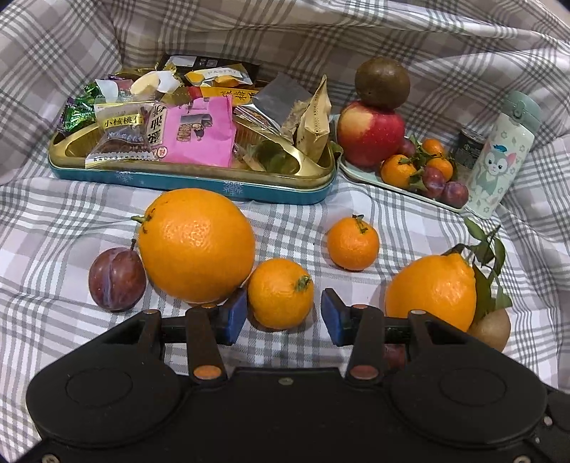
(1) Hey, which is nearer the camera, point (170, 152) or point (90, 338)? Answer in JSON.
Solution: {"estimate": "point (90, 338)"}
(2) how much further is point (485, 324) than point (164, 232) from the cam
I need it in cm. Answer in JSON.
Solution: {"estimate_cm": 3.2}
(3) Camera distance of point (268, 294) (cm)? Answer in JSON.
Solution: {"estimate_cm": 14.4}
